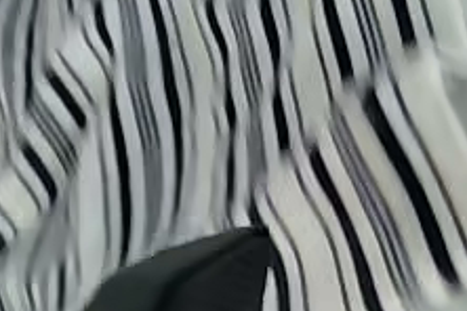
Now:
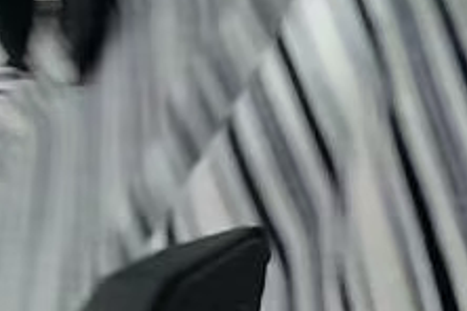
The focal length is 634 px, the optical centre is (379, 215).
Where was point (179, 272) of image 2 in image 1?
on the gripper
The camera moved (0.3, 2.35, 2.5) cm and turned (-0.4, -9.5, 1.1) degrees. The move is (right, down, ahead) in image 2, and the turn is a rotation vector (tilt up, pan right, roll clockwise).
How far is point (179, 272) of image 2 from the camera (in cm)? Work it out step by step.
Match in image 1: it moves with the camera, so can't triangulate
Estimated depth ≈ 7.3 cm
